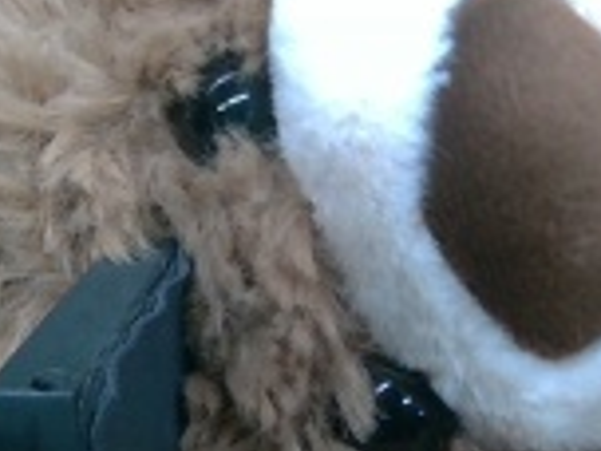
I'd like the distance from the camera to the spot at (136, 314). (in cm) Approx. 8.1cm.
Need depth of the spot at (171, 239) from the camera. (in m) Approx. 0.094m.
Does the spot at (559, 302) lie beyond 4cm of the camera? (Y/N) Y.
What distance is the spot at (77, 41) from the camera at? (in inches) Approx. 3.9in.
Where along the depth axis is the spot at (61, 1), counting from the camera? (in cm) Approx. 10.0cm.
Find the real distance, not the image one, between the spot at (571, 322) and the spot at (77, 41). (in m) Approx. 0.062m.
